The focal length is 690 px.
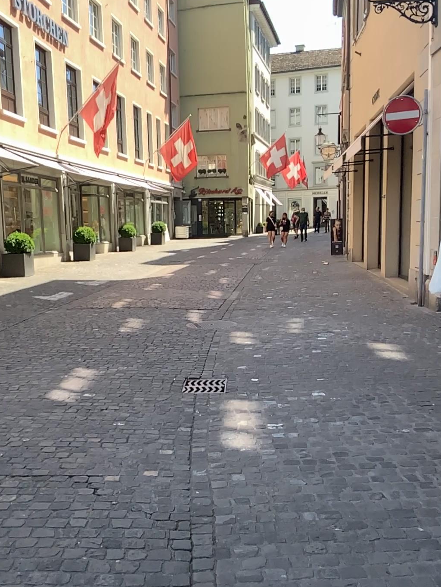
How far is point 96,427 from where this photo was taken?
4653 mm

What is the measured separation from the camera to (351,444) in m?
4.22

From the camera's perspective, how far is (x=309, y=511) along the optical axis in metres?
3.26

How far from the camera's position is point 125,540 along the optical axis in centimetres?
298

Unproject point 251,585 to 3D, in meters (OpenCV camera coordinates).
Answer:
(0.12, 1.12, 2.61)

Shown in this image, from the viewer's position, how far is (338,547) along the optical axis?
9.49ft

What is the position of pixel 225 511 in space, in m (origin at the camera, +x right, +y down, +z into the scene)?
(0.03, 1.06, 3.29)

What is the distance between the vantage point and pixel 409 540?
9.59ft

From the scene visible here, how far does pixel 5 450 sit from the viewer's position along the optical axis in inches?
163

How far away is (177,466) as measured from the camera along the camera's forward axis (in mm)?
3924

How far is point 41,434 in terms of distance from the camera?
4474mm
